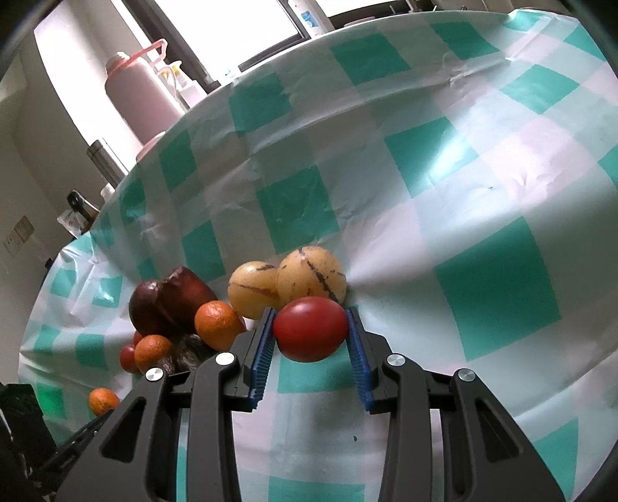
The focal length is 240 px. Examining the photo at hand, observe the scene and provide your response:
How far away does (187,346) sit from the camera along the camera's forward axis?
6.37 inches

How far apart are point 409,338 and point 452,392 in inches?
2.31

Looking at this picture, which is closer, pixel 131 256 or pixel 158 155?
pixel 158 155

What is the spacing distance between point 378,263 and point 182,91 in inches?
35.88

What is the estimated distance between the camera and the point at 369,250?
156 millimetres

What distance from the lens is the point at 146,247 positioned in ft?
0.829

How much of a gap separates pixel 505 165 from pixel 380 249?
96 mm

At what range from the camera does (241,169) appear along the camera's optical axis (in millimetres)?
197

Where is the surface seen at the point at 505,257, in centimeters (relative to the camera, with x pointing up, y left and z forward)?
(-0.1, -9.1, 8.3)

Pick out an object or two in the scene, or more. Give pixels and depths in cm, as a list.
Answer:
- red tomato (311, 328): 10.2 cm

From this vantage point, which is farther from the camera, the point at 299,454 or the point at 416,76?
the point at 416,76

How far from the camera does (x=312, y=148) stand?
176 mm

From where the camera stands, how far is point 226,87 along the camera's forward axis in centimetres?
19.0

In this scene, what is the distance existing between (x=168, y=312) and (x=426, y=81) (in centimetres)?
29.9

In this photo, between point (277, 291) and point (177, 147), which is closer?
point (277, 291)

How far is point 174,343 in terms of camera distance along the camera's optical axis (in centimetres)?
17.8

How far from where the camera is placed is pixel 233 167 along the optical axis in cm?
20.0

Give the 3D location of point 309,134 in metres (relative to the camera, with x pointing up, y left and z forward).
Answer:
(0.098, 0.001, 0.176)
